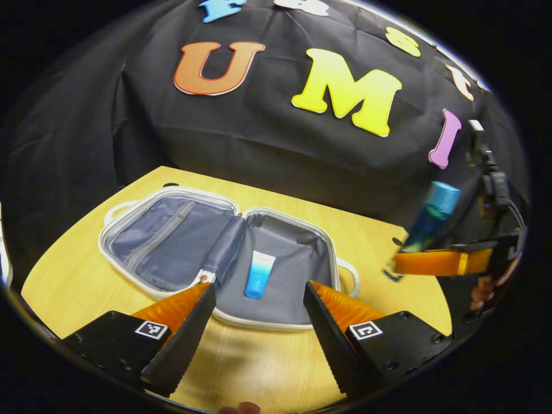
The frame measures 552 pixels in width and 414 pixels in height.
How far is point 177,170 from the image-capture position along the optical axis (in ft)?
2.00

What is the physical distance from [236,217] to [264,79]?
1.581ft

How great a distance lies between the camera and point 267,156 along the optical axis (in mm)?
579

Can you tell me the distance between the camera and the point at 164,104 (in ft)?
1.54

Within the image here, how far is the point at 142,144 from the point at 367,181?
878 millimetres

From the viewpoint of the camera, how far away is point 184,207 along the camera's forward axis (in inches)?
14.46

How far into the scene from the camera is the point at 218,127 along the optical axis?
0.53 meters

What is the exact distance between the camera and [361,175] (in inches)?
23.44

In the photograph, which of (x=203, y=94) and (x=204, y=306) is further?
(x=203, y=94)

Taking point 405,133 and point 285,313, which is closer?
point 285,313

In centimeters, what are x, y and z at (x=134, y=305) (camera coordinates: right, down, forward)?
(-21.8, 17.6, 18.3)

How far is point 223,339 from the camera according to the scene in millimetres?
195

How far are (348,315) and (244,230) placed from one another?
294 mm

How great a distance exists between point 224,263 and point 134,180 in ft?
2.23

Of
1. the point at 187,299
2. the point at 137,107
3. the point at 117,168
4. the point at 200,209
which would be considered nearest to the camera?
the point at 187,299

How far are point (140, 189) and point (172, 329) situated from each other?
0.53m

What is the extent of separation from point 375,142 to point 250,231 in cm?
51.8

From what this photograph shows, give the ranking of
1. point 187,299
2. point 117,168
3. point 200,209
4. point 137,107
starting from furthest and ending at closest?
point 117,168, point 137,107, point 200,209, point 187,299

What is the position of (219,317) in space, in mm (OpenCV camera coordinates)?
(-70, 163, 189)

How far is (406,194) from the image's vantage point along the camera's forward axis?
0.63m

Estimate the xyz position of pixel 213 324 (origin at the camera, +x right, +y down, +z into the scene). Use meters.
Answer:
(-0.092, 0.203, 0.214)

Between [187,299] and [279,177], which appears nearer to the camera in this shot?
[187,299]

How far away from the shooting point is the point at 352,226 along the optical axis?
60.0cm
